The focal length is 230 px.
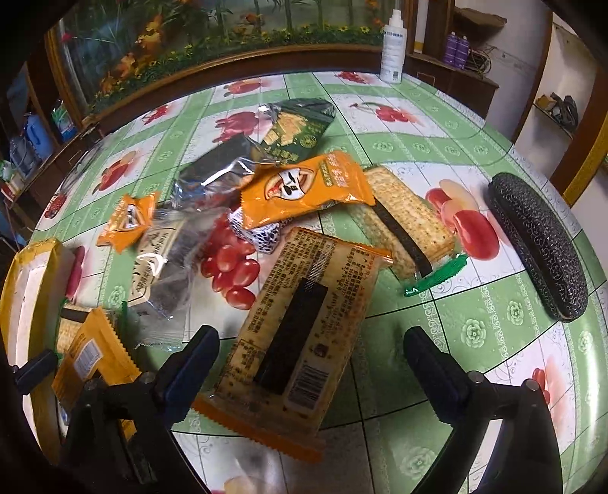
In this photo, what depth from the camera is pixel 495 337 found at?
115mm

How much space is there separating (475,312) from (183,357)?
16.9 centimetres

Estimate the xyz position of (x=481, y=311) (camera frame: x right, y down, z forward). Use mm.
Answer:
(117, 33, 126)

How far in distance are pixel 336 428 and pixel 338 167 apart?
0.531 ft

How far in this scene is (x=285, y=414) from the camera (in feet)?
0.289

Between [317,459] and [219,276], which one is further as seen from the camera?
[219,276]

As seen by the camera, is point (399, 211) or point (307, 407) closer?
point (307, 407)

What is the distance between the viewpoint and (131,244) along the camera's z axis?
165 mm

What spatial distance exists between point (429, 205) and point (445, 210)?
1.5cm

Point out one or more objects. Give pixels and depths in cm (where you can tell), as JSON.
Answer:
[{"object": "black case", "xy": [540, 247]}, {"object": "crinkled silver foil bag", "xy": [217, 175], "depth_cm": 15.0}, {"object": "tablecloth", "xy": [475, 331], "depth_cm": 11.9}, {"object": "clear wrapper", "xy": [160, 274]}]

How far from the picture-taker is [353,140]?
221mm

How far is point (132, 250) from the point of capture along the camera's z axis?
16.2 cm

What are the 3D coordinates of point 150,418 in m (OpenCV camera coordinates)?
(-0.047, 0.046, 0.045)

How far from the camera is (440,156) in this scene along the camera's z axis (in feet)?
0.696

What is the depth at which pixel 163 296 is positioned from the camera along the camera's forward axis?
0.104 metres

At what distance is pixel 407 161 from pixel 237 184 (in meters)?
0.162

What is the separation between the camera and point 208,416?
0.281 ft

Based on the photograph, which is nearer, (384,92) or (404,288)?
(404,288)
